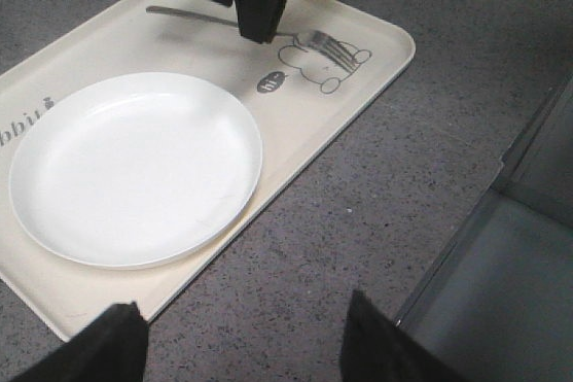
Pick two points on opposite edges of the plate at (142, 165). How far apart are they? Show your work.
Physical size ≈ 18.2 cm
Edge pixels: (10, 170), (259, 170)
Size in pixels = 259 - 10 = 249 px
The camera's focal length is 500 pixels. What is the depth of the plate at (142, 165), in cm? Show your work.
Distance from the camera = focal length * physical size / size in pixels = 500 * 18.2 / 249 = 36.5 cm
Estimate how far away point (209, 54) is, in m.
0.460
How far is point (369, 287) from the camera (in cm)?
32.3
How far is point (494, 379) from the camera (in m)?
0.987
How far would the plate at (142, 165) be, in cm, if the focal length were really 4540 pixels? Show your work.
Distance from the camera = focal length * physical size / size in pixels = 4540 * 18.2 / 249 = 331.8 cm
